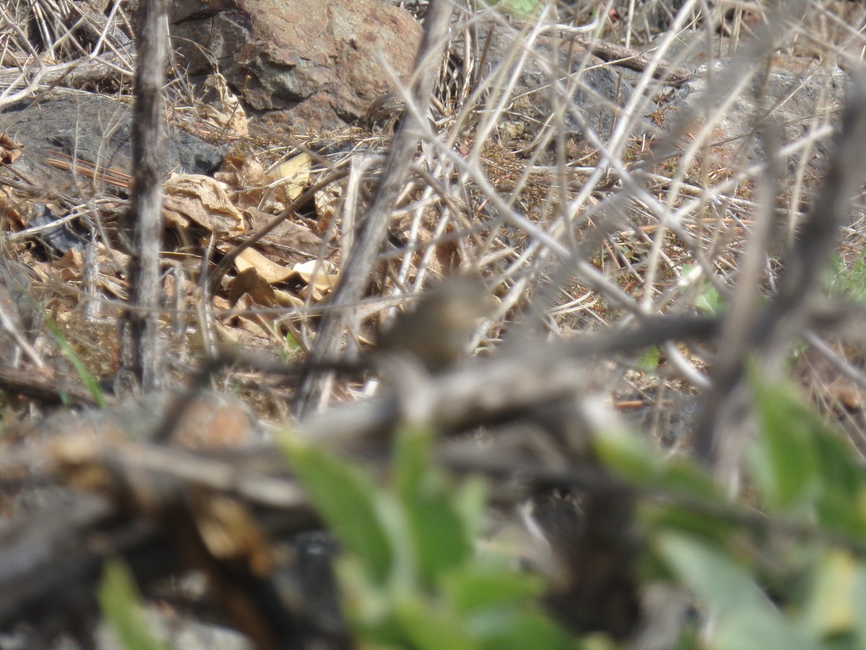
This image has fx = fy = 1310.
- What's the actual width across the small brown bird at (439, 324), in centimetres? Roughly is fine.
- 4 cm
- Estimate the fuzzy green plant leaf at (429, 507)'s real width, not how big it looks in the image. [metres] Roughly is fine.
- 0.03 m
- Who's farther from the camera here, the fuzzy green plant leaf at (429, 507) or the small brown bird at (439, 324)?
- the small brown bird
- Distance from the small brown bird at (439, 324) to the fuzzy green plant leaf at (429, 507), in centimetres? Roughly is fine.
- 14 cm
